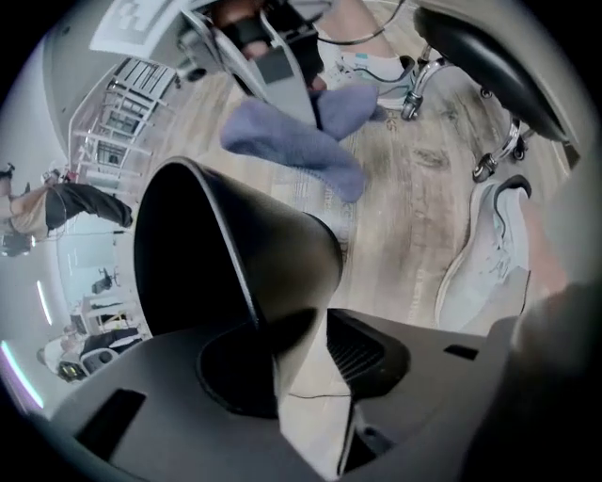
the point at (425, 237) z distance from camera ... 218 millimeters.
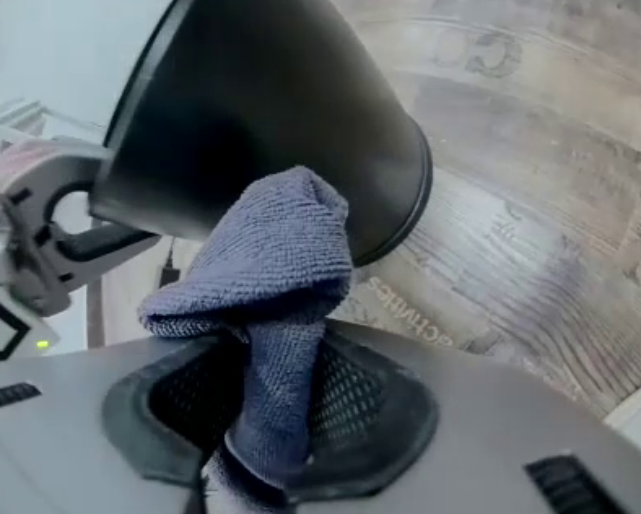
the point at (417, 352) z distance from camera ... 79 millimeters.
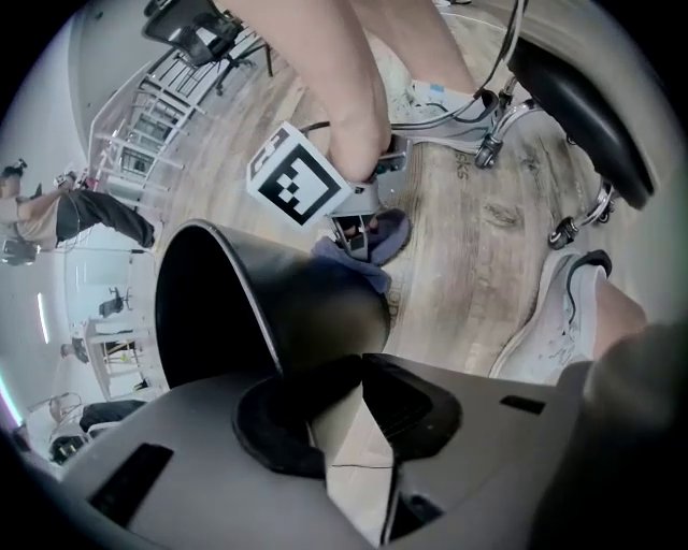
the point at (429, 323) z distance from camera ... 252 millimeters.
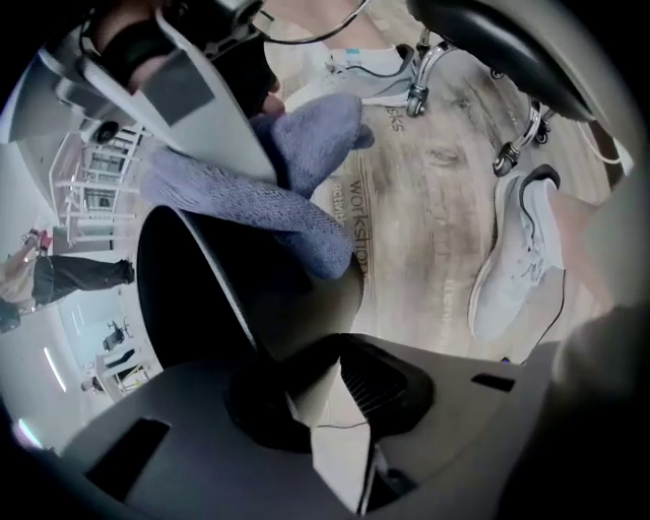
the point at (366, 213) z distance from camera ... 267 millimeters.
